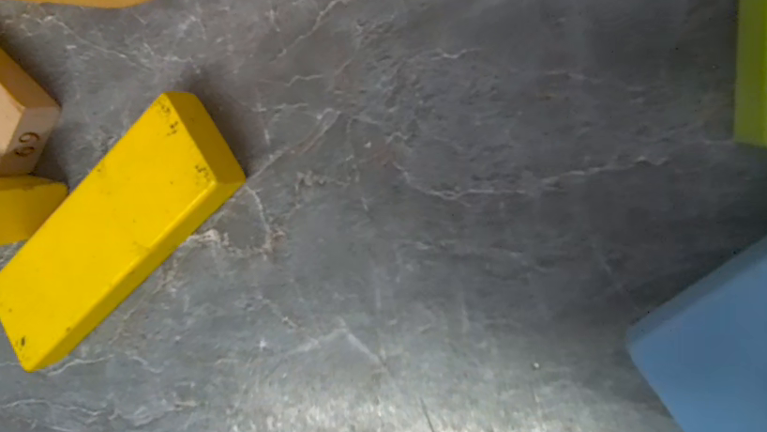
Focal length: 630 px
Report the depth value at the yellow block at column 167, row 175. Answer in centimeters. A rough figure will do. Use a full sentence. In camera coordinates, the yellow block at column 167, row 175 has a depth of 17 centimeters.
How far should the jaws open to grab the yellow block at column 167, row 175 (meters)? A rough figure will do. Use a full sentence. The real width of the yellow block at column 167, row 175 is roughly 0.03 meters.
